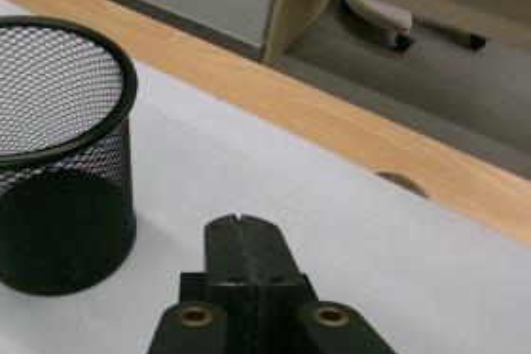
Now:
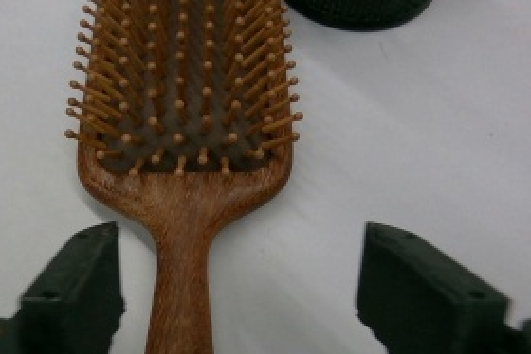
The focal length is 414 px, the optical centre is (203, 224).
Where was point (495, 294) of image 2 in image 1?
on the gripper
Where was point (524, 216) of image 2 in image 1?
out of view
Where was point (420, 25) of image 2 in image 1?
[116, 282]
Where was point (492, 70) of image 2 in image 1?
hidden
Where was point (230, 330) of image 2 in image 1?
out of view
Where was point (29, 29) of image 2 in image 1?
out of view
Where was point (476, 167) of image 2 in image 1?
out of view
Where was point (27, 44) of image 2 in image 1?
out of view
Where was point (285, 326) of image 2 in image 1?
out of view
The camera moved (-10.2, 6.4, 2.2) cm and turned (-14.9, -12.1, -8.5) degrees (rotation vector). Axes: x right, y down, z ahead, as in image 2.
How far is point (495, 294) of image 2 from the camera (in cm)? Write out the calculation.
Same point in image 1: it moves with the camera, so can't triangulate
Estimated depth ~ 6.7 cm
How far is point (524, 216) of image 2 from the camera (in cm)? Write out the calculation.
Same point in image 1: out of view, so can't triangulate
Estimated depth ~ 16.1 cm
